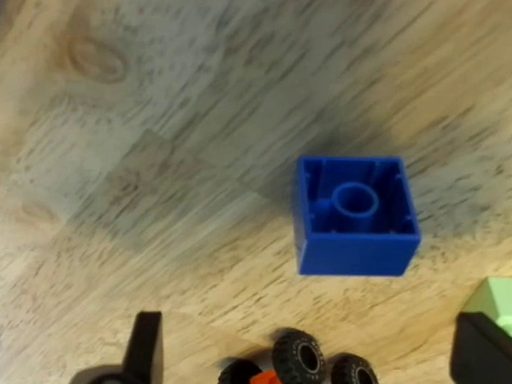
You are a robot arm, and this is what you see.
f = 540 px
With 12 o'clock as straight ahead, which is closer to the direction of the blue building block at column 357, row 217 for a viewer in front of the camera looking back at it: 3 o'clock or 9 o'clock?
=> 9 o'clock
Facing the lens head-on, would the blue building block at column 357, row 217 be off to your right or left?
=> left
